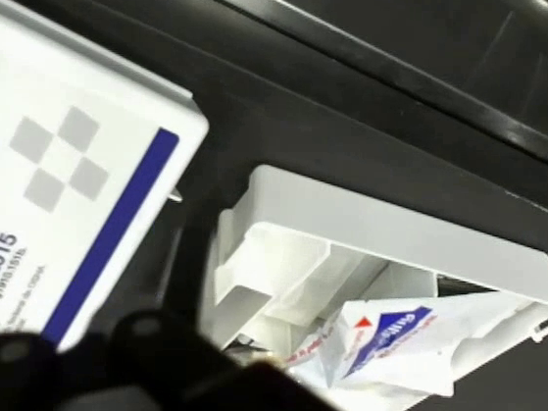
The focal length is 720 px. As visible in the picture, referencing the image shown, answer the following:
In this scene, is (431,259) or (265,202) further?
(431,259)

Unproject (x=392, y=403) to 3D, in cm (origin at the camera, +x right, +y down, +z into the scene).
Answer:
(8.8, 14.7, 53.9)

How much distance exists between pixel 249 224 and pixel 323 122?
61 mm

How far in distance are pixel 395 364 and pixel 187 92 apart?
241 mm

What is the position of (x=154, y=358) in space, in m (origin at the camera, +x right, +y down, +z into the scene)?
(-0.018, 0.022, 0.107)

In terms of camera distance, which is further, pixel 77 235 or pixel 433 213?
pixel 433 213

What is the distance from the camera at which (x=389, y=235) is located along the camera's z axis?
14.92 inches

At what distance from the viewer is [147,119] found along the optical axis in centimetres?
29.3

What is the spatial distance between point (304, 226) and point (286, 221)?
0.033ft

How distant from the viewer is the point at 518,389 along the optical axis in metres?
0.607

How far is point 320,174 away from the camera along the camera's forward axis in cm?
37.5

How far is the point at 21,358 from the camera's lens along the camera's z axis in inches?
4.09

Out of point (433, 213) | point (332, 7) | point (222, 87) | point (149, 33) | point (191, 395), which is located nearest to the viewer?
point (191, 395)

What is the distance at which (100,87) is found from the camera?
0.917 feet

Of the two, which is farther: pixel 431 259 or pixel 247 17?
pixel 431 259

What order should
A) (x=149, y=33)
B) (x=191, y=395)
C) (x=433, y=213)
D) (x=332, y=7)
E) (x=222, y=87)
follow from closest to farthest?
1. (x=191, y=395)
2. (x=149, y=33)
3. (x=222, y=87)
4. (x=332, y=7)
5. (x=433, y=213)

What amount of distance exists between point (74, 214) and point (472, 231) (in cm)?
23.0

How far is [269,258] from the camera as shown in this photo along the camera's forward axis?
375 millimetres

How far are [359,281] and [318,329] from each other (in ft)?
0.147

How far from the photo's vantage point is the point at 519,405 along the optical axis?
2.085 ft

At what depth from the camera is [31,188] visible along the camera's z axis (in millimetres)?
286

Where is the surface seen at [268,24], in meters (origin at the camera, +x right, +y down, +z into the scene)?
(-0.003, -0.088, 0.346)

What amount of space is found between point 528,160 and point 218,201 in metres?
0.187
